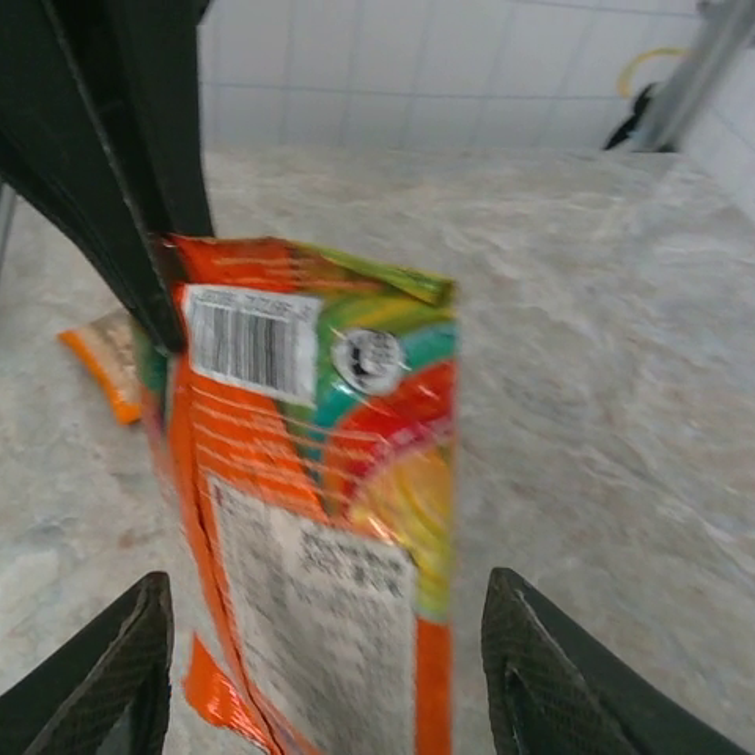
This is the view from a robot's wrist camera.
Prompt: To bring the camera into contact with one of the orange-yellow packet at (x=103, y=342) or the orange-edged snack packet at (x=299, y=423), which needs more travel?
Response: the orange-yellow packet

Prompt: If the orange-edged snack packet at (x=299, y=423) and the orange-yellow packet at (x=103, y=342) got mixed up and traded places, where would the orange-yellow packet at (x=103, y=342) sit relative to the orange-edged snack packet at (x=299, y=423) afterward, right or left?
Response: right

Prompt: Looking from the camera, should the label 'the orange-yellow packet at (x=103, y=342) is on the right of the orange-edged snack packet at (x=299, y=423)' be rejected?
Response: yes

